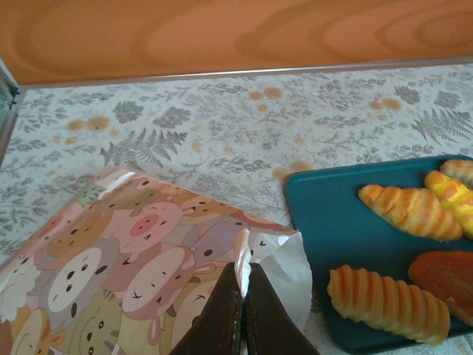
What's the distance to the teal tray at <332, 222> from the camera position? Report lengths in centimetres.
44.8 centimetres
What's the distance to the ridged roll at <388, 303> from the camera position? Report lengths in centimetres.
34.5 centimetres
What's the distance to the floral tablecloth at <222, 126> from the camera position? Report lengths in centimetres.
55.6 centimetres
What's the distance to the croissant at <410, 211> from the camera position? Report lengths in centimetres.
41.8 centimetres
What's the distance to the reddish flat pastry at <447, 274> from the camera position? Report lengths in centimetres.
37.7 centimetres
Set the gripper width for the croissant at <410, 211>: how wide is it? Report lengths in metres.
0.070 metres
